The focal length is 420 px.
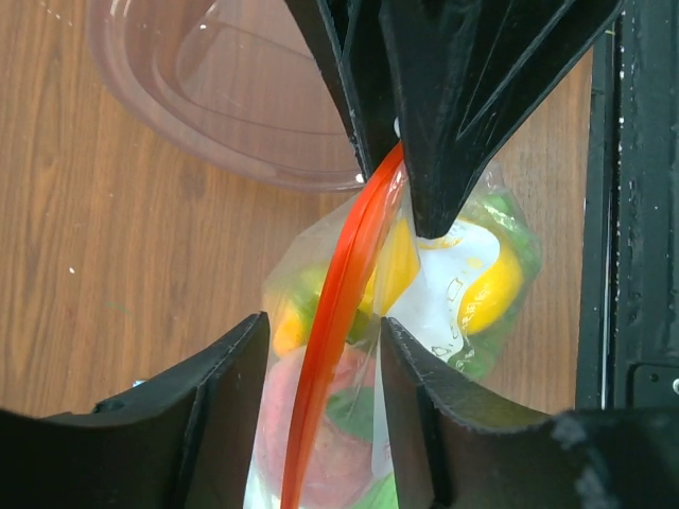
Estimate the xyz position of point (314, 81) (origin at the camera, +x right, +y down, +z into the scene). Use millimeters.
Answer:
(-31, -174, 404)

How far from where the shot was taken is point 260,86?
41.2cm

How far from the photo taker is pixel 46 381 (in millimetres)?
419

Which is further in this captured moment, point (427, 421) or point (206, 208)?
point (206, 208)

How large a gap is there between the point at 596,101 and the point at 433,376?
1.247 ft

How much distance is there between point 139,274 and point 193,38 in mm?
251

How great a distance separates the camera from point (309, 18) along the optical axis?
9.3cm

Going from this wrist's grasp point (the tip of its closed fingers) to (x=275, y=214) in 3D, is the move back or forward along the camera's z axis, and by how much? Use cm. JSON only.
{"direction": "forward", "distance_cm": 25.0}

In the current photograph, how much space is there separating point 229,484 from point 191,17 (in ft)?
1.55

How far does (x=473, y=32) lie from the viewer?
7.5cm

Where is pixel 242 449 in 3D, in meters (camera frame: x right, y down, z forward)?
(-0.028, 0.051, 0.110)

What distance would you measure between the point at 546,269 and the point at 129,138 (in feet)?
1.41

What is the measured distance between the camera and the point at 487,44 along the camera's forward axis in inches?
3.35

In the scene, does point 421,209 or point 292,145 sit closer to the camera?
point 421,209

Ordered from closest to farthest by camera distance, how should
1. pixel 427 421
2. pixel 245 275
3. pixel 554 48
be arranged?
pixel 427 421, pixel 554 48, pixel 245 275

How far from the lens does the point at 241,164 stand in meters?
0.41

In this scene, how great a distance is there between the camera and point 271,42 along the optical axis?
415mm

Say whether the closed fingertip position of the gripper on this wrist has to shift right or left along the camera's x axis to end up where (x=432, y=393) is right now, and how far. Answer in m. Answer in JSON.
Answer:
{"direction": "right", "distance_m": 0.025}

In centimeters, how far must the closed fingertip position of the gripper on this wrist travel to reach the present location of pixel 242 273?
26.6

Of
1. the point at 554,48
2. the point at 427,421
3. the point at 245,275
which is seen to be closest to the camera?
the point at 427,421

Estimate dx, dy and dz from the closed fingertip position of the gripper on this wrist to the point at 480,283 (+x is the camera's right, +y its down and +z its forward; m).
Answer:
(0.066, -0.013, 0.030)

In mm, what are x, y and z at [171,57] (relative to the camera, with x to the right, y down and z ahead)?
(-184, -210, 430)

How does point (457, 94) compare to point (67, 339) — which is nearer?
point (457, 94)

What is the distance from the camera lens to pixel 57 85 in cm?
44.7

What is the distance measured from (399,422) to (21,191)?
510mm

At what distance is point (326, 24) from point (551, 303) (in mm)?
333

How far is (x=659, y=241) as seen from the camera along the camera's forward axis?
34.4 centimetres
